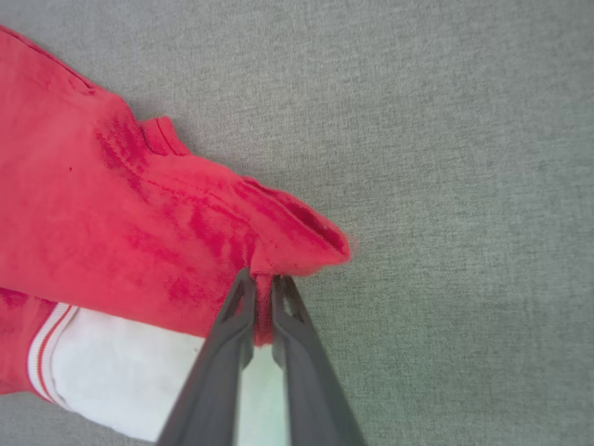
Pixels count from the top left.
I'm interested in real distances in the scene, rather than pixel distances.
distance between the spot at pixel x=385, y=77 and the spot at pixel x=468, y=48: 1.4 inches.
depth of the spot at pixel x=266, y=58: 6.0 inches.
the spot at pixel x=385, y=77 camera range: 5.6 inches.
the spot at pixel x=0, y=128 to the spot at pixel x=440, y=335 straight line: 10.8 inches.
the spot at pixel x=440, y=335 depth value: 5.1 inches.
